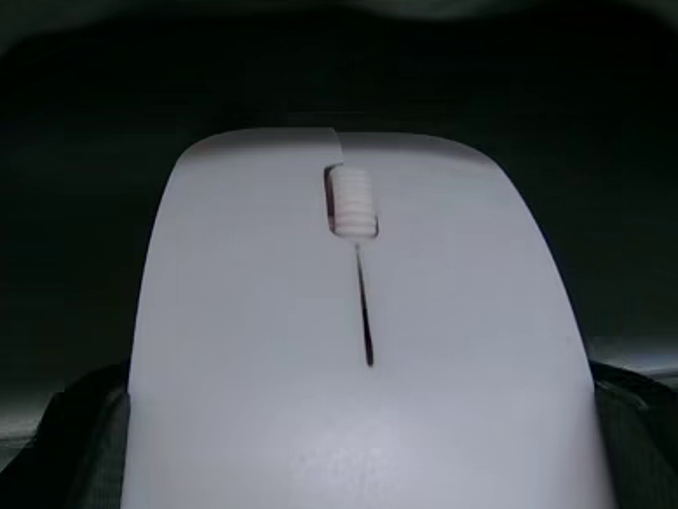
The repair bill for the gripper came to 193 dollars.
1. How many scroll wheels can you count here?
There is one scroll wheel.
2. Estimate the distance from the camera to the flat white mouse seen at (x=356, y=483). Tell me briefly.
Looks like 76 mm.
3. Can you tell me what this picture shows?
A close-up of a white computer mouse with a ribbed scroll wheel, seen against a dark background with dark gripper parts at the lower left and right edges.
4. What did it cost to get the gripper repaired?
193 dollars
